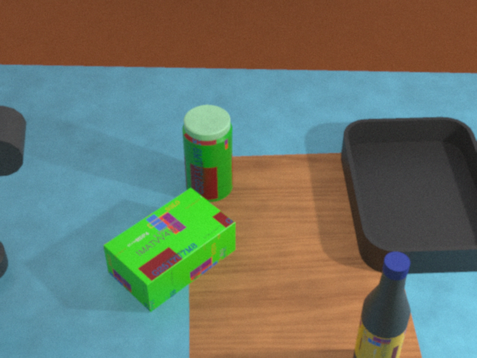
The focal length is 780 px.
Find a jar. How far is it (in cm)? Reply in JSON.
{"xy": [208, 151], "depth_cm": 121.4}
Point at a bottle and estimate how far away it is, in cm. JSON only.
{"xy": [385, 312], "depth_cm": 95.1}
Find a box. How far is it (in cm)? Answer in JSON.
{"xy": [170, 248], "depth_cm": 114.4}
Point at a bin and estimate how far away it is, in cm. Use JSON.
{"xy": [413, 192], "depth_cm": 131.5}
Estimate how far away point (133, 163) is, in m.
1.370
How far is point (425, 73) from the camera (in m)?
1.556
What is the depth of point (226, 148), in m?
1.228
